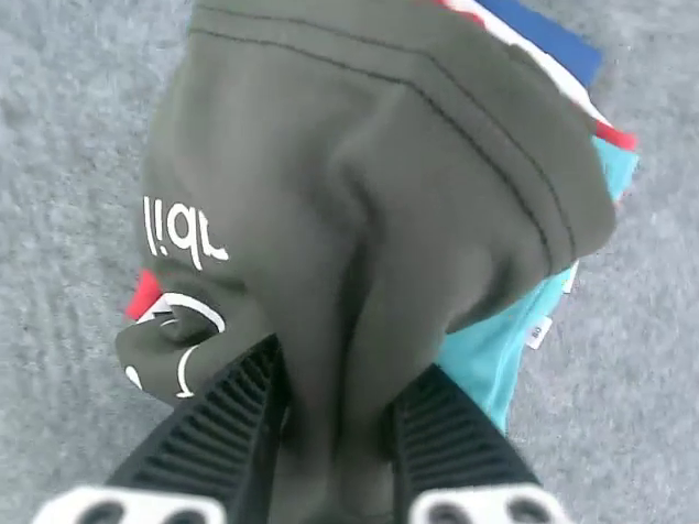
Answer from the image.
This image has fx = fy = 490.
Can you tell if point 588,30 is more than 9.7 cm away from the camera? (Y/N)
Y

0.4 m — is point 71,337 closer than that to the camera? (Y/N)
Y

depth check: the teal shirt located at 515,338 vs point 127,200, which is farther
point 127,200

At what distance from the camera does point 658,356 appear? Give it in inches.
11.1 in

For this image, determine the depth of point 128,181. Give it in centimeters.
21.9 cm

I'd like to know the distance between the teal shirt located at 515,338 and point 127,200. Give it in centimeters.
17.3 cm

